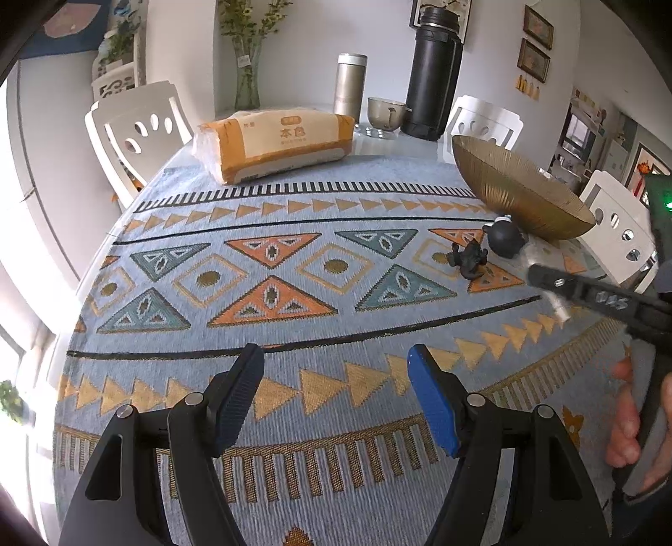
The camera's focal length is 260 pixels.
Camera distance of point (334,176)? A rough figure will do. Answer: around 0.31 m
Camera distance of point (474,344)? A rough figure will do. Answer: around 0.16 m
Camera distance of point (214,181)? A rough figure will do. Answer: around 0.29 m
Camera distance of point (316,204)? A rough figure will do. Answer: around 0.26 m
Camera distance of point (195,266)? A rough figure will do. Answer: around 0.18 m
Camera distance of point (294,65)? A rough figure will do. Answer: around 0.67 m
